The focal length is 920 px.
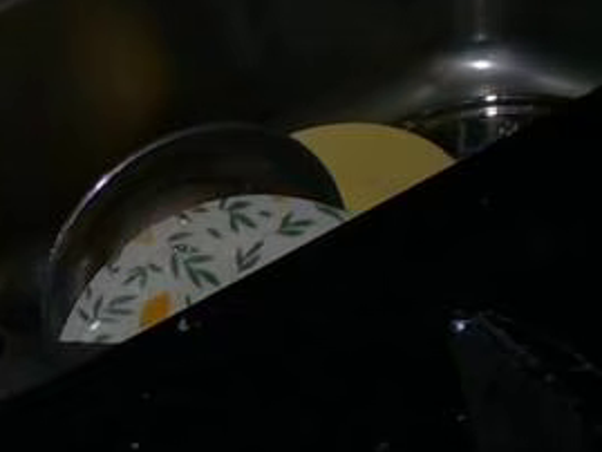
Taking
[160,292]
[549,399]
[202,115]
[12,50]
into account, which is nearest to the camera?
[549,399]

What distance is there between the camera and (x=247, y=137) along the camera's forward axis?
50.8cm

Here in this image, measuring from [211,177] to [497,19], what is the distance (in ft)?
0.99

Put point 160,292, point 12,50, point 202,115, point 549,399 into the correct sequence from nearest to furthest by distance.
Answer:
point 549,399 < point 160,292 < point 12,50 < point 202,115

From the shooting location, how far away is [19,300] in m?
0.56

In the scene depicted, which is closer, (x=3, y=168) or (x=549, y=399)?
(x=549, y=399)

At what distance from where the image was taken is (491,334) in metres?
0.11

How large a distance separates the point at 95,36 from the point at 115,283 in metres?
0.19

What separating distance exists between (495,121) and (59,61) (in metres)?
0.29

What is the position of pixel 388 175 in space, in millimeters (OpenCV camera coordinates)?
(47, -29, 524)

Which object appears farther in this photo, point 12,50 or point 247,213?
point 12,50

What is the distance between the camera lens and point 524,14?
2.277 ft

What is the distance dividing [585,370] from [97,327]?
1.247ft

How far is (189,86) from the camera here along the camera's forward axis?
0.62m

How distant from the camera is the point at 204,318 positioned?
0.19 m

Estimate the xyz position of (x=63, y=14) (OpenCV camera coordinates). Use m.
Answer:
(-0.146, -0.131, 0.550)

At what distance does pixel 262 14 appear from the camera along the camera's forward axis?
63.3 centimetres

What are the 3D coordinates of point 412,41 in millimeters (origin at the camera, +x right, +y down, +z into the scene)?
(82, -139, 708)

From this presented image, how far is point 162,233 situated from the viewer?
0.47 meters

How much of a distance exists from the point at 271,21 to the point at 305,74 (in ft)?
0.17

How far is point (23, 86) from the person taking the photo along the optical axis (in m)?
0.55
